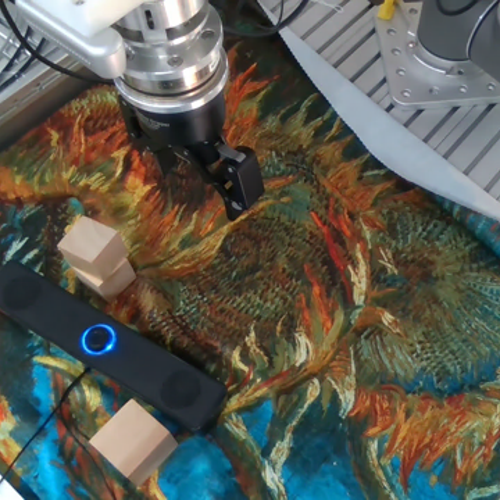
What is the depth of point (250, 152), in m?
0.55
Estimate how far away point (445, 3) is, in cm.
91.3
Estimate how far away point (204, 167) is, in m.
0.57
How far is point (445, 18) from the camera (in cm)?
93.0
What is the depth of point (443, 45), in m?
0.97
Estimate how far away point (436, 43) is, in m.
0.97
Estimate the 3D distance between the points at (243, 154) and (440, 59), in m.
0.56
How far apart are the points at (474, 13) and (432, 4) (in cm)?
6.7
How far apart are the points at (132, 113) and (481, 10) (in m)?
0.54
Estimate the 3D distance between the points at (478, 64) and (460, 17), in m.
0.07
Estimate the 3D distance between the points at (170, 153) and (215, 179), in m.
0.09
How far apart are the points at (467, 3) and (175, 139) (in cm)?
55.7
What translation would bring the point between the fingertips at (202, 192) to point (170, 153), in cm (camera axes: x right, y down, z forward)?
-3.1, -3.8, -0.5
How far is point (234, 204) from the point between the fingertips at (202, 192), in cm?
6.0
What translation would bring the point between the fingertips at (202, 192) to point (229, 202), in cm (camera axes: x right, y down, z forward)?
3.6, 1.4, -5.5
